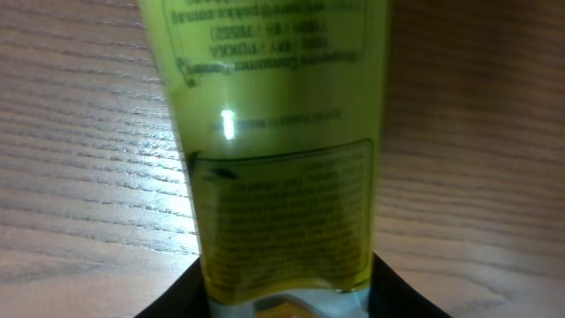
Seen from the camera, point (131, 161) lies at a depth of 0.106 m.
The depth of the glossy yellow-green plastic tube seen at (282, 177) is 0.061 m.
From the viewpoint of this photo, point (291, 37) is 0.057 m away.
